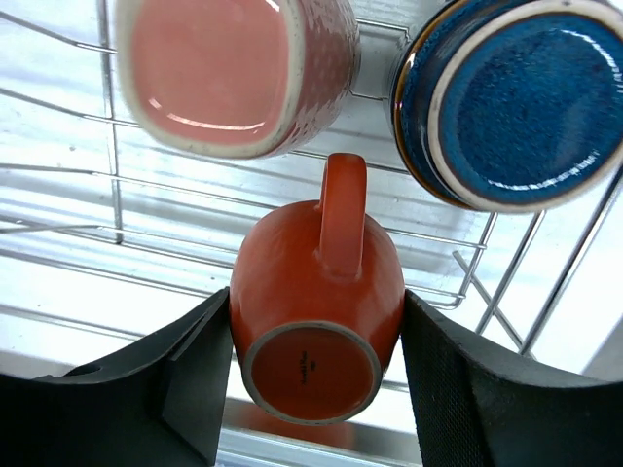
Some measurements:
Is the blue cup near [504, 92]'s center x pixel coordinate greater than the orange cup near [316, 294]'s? yes
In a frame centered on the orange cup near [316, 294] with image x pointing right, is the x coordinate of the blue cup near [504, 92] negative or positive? positive
